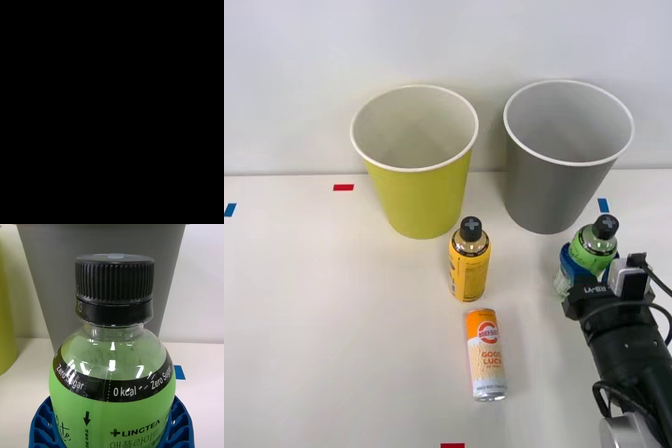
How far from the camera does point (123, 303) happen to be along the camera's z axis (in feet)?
0.357

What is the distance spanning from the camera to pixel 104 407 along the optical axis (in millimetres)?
113

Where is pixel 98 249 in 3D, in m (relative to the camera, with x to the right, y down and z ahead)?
(-0.012, -0.074, 0.154)

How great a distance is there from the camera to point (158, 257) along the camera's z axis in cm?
17.4

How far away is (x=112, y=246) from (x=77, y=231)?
0.100 ft

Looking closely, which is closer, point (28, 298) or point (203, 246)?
point (203, 246)

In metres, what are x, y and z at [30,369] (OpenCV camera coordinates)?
(-0.148, 0.061, 0.329)

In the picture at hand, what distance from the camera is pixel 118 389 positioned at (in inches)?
4.42

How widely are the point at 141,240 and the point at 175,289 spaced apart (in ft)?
0.748

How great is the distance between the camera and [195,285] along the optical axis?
35.3cm

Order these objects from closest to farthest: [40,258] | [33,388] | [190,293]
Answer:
[40,258]
[33,388]
[190,293]

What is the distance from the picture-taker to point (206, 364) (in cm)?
34.7

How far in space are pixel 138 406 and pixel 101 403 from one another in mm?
23

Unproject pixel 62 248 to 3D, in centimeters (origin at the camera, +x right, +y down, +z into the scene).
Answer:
(-4.3, -7.7, 15.7)

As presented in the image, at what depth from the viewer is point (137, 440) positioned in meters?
0.124

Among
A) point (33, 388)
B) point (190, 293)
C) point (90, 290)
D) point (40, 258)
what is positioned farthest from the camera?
point (190, 293)

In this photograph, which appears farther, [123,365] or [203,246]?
[203,246]

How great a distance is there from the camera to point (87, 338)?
0.128 metres

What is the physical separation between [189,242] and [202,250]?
30mm

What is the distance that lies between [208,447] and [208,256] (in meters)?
0.302

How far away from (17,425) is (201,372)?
299 millimetres

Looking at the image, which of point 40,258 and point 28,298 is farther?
point 28,298

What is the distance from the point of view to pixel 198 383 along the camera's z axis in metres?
0.301
